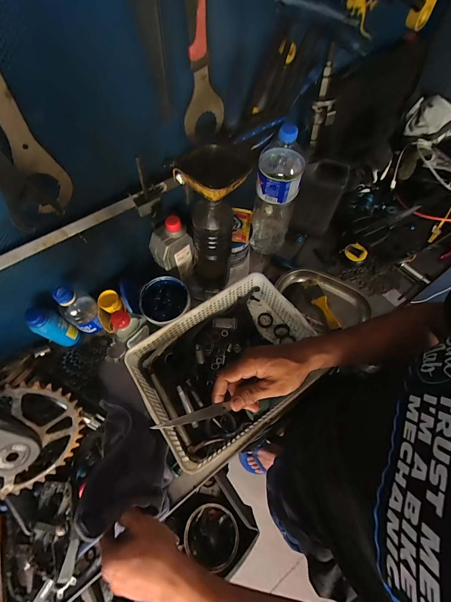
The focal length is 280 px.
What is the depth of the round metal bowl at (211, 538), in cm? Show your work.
Edges: (211, 502), (212, 573)
Physical size ~ 13.6 cm
Size in pixels = sqrt((212 - 211)**2 + (573 - 502)**2) = 71 px
Distance = focal length * physical size / size in pixels = 280 * 13.6 / 71 = 53.6 cm
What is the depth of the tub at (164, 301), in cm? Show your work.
Edges: (139, 301), (191, 301)
Physical size ~ 11.1 cm
Size in pixels = 191 - 139 = 52 px
Distance = focal length * physical size / size in pixels = 280 * 11.1 / 52 = 59.8 cm
